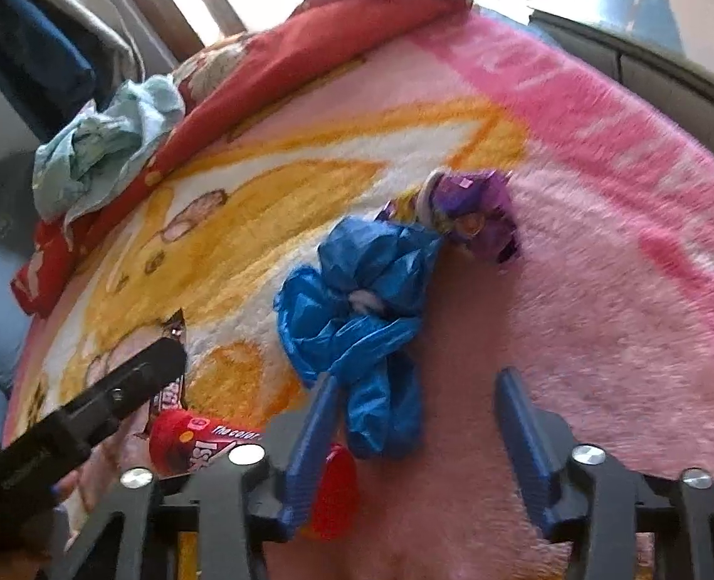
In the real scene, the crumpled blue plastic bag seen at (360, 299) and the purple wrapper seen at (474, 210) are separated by 53 millimetres, point to point.
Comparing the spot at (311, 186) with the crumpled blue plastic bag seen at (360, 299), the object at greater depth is the spot at (311, 186).
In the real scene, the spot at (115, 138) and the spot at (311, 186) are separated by 373 millimetres, point to point.
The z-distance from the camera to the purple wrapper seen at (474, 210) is 129 millimetres.
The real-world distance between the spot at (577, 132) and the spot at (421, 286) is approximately 122 millimetres.
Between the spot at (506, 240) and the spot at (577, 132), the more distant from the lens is the spot at (577, 132).
